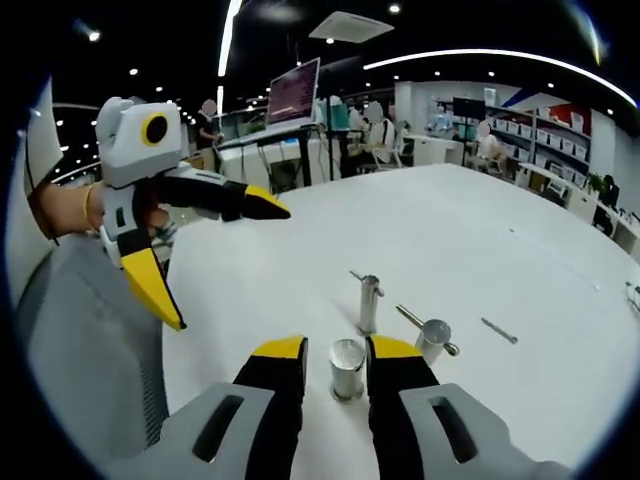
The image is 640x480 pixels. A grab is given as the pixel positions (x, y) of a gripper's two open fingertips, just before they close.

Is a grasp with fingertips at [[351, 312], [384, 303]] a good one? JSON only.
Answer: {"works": true}

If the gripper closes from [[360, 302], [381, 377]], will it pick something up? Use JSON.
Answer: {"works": false, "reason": "finger_hits_object"}

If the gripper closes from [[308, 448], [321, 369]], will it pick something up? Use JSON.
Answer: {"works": false, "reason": "finger_hits_object"}

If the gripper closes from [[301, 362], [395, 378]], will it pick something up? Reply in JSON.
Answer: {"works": true}

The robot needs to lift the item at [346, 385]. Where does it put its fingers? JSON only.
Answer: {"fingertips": [[316, 372], [377, 374]]}

